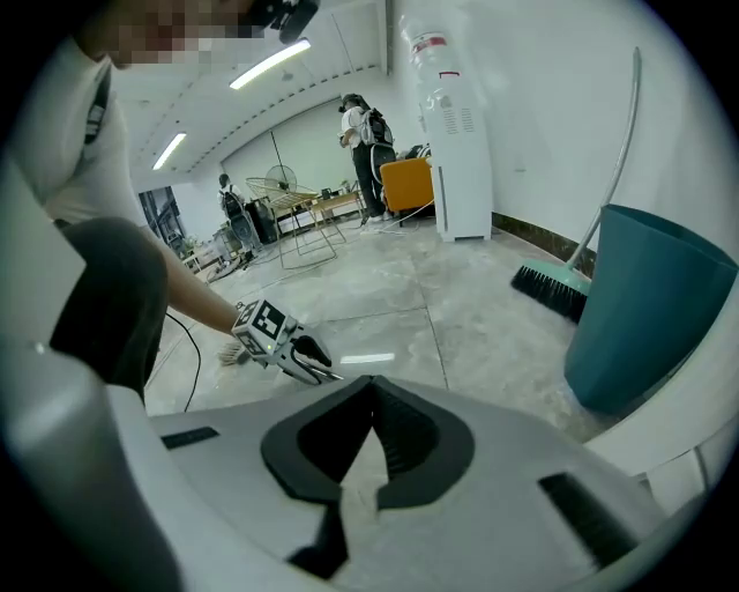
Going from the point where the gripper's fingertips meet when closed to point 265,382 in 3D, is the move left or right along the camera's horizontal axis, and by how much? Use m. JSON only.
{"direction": "left", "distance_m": 0.269}

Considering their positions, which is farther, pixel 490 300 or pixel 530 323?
pixel 490 300

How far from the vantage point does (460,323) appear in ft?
1.348

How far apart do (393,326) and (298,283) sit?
0.669 m

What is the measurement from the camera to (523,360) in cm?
27.3

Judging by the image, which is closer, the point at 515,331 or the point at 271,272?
the point at 515,331

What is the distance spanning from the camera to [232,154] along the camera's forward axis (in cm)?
324.2

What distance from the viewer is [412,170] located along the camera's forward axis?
124.4 centimetres

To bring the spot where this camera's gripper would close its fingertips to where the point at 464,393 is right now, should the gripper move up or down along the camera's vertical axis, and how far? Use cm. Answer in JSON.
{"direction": "down", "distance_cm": 13.5}

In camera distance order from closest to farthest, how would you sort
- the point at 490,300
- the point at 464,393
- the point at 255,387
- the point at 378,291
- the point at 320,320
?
the point at 464,393, the point at 255,387, the point at 490,300, the point at 320,320, the point at 378,291

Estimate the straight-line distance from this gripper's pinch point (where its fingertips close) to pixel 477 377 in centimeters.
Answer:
30.0

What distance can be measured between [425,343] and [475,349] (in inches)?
4.43

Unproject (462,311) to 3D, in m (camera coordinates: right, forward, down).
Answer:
(0.255, 0.443, 0.059)

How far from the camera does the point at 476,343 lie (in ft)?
1.134

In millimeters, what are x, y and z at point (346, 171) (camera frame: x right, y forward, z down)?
(-503, 3423, -2638)

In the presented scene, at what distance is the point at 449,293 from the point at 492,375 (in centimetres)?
29.6

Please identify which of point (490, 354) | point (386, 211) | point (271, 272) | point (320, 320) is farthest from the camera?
point (386, 211)

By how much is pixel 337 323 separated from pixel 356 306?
0.091m

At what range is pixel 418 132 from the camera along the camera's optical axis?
2.108 metres

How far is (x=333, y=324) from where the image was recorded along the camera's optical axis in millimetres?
538

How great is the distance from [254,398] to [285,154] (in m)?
4.886

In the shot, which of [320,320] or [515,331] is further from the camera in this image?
[320,320]

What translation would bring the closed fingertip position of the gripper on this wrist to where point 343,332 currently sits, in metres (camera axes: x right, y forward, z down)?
(-0.069, 0.387, 0.070)

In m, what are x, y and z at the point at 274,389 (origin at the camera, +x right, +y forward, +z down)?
(-0.237, 0.366, 0.246)

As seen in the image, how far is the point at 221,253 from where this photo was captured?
393.8 cm

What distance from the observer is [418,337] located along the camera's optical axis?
41.0cm

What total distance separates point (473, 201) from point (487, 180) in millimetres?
129
